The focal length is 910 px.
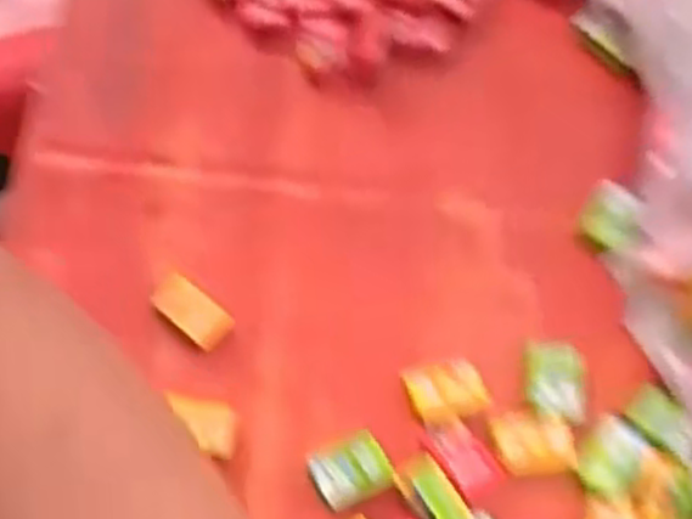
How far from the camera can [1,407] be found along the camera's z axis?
214mm

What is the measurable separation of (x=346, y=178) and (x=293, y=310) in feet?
0.201

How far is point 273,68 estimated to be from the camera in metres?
0.400

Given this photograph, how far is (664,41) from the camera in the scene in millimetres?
358

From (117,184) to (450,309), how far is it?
139 mm

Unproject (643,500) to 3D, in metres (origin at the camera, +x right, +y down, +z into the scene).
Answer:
(0.099, 0.083, 0.324)

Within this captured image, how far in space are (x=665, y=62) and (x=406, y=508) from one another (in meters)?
0.182

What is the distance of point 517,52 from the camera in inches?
16.13

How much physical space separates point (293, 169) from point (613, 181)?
0.396 feet

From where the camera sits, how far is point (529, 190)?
38.1 cm

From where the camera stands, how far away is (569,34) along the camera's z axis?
16.31 inches

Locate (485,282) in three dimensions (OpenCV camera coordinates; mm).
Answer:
(51, 10, 365)

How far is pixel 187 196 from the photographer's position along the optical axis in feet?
1.199

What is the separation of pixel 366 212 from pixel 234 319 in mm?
71

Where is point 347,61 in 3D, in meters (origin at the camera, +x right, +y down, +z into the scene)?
(-0.003, -0.079, 0.395)

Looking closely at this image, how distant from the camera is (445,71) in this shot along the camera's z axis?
40.6 centimetres

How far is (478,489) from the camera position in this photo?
318mm

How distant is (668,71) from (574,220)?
5.9 cm
